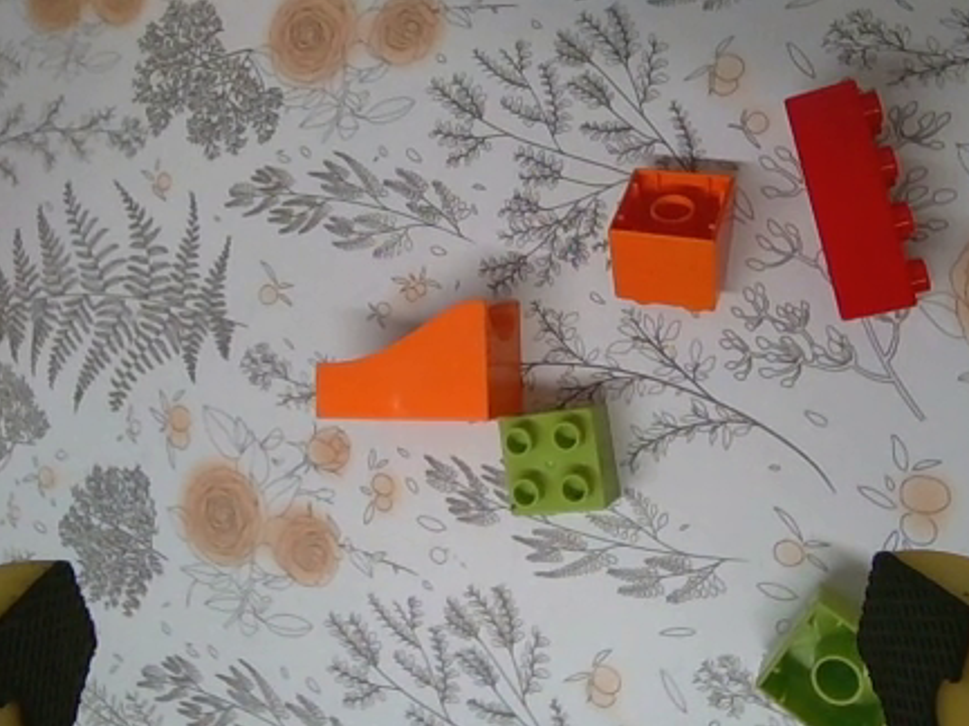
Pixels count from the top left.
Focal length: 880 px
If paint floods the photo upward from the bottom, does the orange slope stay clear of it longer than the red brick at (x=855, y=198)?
No

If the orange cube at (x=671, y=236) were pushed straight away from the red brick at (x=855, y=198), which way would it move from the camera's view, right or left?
Left

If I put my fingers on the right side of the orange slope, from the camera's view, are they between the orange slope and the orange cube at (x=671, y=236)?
Yes

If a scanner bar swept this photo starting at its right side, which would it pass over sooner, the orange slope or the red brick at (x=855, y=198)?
The red brick

